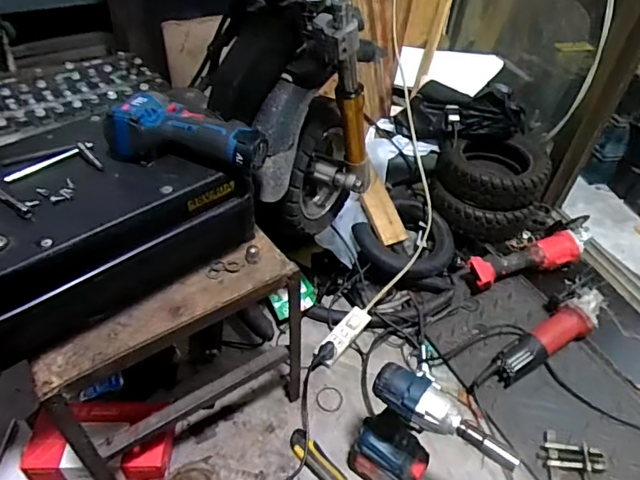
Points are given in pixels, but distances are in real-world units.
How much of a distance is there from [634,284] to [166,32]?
4.010 ft

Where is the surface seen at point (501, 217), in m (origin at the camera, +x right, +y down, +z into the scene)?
(0.430, -0.054, 1.177)

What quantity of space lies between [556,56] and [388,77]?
1.455 feet

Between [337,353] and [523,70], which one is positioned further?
[523,70]

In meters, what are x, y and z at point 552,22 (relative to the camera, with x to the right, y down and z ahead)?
(0.596, -0.558, 1.277)

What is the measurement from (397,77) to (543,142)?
0.42 metres

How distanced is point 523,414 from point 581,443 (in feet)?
0.34

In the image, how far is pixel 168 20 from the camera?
1127 millimetres

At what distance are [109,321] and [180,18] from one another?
806 millimetres

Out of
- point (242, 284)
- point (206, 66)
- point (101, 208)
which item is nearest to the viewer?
point (101, 208)

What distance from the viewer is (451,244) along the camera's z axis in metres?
1.18

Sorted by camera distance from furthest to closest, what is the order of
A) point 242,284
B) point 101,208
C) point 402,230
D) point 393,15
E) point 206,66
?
point 393,15, point 402,230, point 206,66, point 242,284, point 101,208

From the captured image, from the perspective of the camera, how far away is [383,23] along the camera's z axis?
132.0cm

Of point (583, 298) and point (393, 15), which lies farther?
point (393, 15)

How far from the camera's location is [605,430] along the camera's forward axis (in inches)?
35.69

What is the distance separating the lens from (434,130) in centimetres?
124.8

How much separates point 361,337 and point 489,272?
31.6 centimetres

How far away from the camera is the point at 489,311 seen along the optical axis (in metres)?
1.10

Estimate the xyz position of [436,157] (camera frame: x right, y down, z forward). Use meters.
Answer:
(0.300, -0.212, 1.276)

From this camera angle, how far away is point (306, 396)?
0.96 metres

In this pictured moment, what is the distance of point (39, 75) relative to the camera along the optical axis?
0.87 m

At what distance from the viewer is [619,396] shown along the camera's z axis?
3.090 ft

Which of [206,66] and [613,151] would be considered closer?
[206,66]
